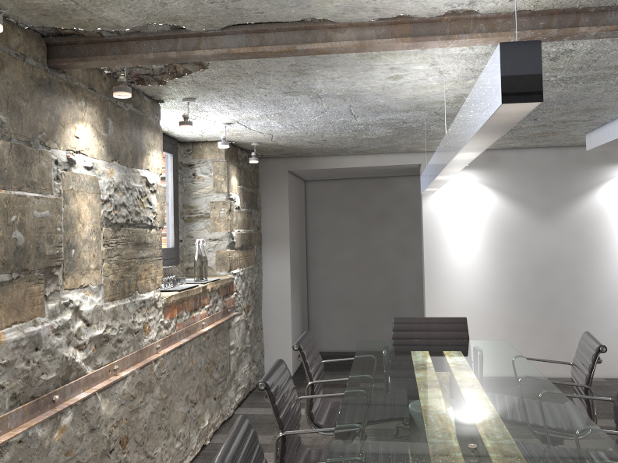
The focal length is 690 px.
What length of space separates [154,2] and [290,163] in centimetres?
461

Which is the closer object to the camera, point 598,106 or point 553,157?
point 598,106

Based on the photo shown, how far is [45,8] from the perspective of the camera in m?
2.20

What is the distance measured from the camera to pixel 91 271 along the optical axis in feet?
9.54

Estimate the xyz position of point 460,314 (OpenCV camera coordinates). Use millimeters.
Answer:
(1428, 787, 6594)

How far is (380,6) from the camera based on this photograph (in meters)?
2.28

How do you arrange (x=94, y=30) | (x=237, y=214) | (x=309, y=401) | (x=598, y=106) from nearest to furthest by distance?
(x=94, y=30)
(x=309, y=401)
(x=598, y=106)
(x=237, y=214)

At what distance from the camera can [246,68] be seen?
3085mm

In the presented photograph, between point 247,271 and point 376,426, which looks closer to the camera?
point 376,426

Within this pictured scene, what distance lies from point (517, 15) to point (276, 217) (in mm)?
4558

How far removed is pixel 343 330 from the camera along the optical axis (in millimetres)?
8089

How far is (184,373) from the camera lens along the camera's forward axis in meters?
4.16

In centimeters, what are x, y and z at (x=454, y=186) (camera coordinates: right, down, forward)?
(139, -43, 660)

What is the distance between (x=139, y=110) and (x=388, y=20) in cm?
158

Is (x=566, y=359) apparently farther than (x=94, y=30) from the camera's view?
Yes

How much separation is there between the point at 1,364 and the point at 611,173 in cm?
575

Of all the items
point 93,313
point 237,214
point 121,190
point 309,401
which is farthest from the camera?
point 237,214

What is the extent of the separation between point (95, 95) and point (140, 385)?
1.44 meters

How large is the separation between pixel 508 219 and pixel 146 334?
4.10 m

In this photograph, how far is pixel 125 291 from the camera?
3.28 metres

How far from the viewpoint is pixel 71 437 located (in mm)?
2685

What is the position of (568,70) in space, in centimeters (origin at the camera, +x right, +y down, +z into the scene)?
(124, -77, 331)

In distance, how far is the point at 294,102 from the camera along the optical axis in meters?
3.93
